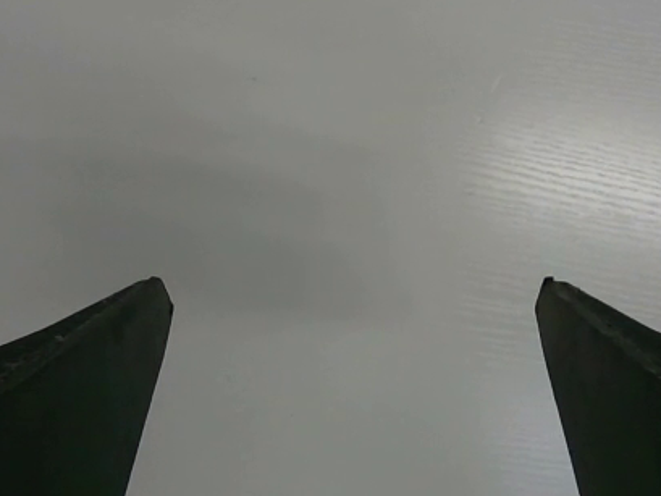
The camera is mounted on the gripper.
distance pixel (335, 209) and pixel (172, 212)
Use cm. Number only. -> 8.6
Give me the depth of pixel (627, 16). Use cm. Number only. -> 30.3
Depth reading at pixel (241, 217) in cm? Number only. -> 33.7
please estimate depth for pixel (340, 283)
Use cm. Number only. -> 33.8
Measure pixel (52, 163) to pixel (627, 16), straight line. Use cm. Number only. -> 30.8
how far is pixel (241, 217) from pixel (551, 197) in real life
Use cm. Number only. -> 16.2
